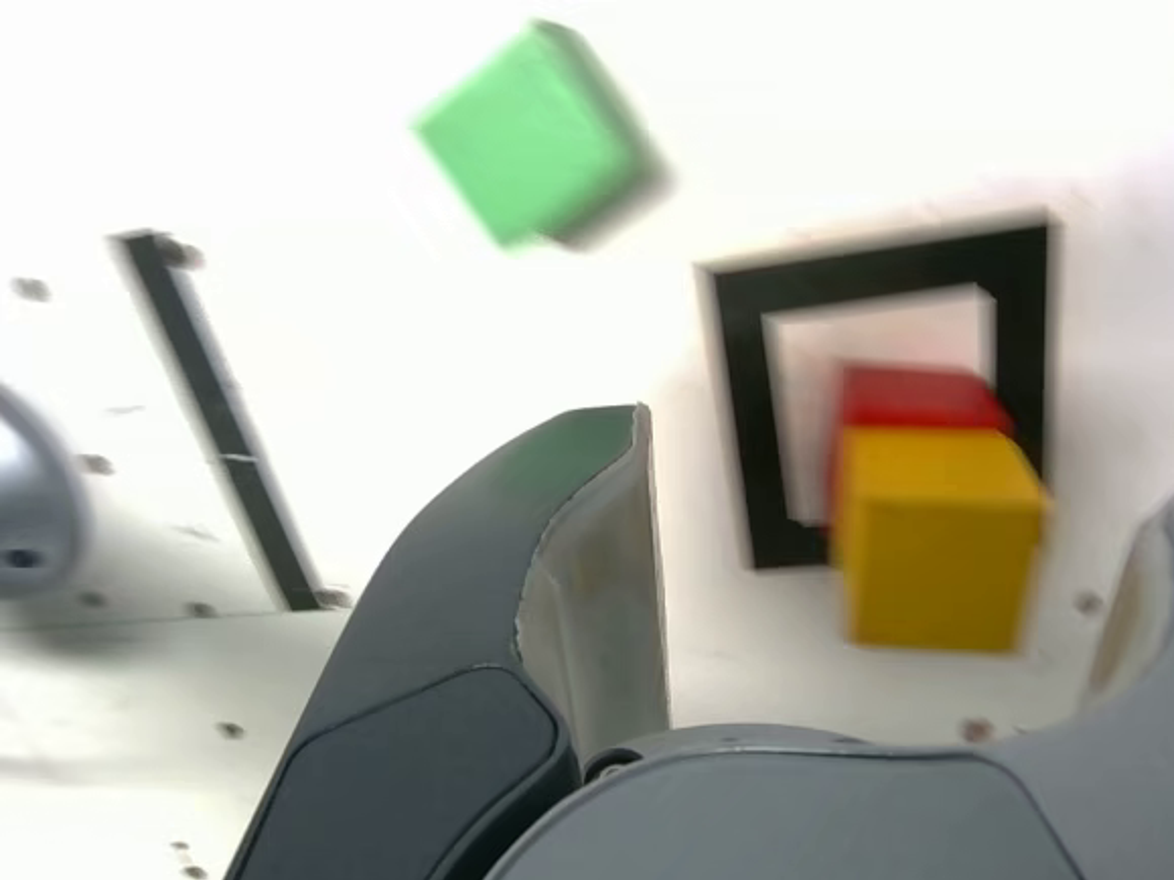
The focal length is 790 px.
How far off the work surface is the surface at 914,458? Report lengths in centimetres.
5.5 centimetres.
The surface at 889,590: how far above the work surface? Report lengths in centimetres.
7.4 centimetres.
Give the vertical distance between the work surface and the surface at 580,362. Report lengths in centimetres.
0.0 centimetres.
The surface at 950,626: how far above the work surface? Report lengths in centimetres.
7.4 centimetres.
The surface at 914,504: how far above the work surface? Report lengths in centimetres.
7.4 centimetres.
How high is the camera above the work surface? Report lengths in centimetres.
23.9 centimetres.
